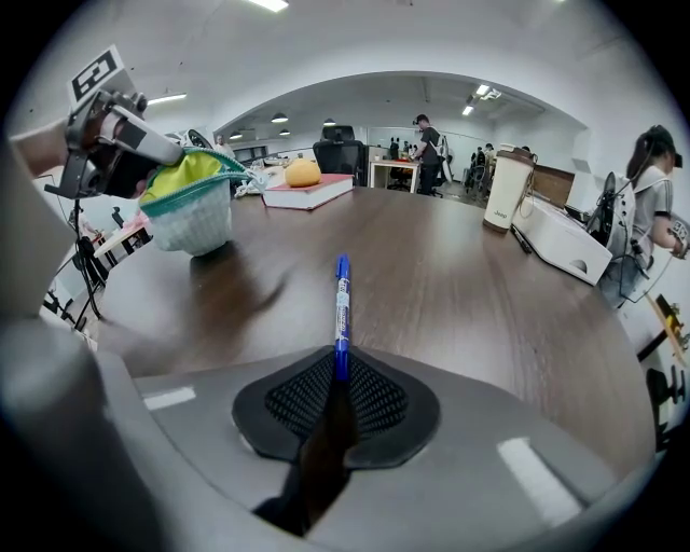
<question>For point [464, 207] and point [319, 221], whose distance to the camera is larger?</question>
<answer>Point [464, 207] is deeper.</answer>
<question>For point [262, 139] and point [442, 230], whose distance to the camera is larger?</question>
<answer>Point [262, 139] is deeper.</answer>
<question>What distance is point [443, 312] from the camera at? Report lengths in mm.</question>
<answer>Point [443, 312] sits about 140 millimetres away.</answer>
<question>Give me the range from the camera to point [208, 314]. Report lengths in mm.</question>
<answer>Roughly 139 millimetres from the viewpoint.</answer>
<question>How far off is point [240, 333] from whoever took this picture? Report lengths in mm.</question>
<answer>125 millimetres.</answer>
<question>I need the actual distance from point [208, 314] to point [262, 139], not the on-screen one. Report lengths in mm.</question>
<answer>Around 6286 millimetres.</answer>
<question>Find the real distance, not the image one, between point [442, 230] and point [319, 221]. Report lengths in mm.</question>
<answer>Somewhere around 242 millimetres.</answer>
